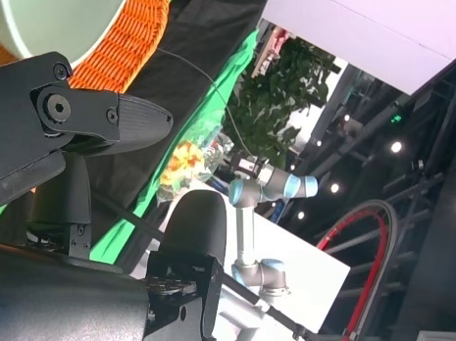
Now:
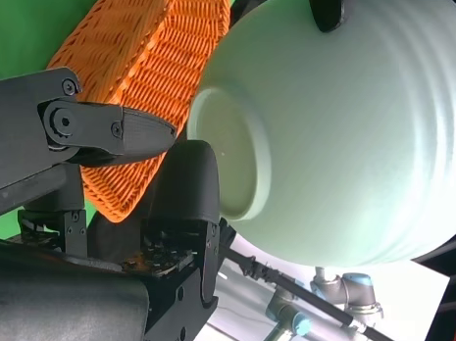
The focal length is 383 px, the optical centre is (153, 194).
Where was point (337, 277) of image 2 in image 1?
[256, 262]
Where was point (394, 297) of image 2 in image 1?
[303, 282]
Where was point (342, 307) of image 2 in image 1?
[257, 289]
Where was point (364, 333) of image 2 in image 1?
[267, 312]
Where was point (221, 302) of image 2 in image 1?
hidden
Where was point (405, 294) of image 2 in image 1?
[312, 280]
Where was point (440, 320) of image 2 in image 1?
[341, 305]
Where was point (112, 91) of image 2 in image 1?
hidden
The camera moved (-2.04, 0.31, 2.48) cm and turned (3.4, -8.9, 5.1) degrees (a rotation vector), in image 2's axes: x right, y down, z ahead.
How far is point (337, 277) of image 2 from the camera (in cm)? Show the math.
Match in image 1: (256, 262)
Lens distortion: small
With the camera's turn undone = (256, 262) rotated by (-3.4, 8.9, -5.1) degrees = (332, 278)
Parallax in x = 332 - 337 = -5 px, too small to triangulate
Depth: about 164.1 cm
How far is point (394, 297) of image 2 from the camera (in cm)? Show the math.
Match in image 1: (303, 282)
Lens distortion: small
With the camera's turn undone = (303, 282) rotated by (-3.4, 8.9, -5.1) degrees = (389, 297)
Parallax in x = 389 - 394 = -5 px, too small to triangulate
Depth: about 174.5 cm
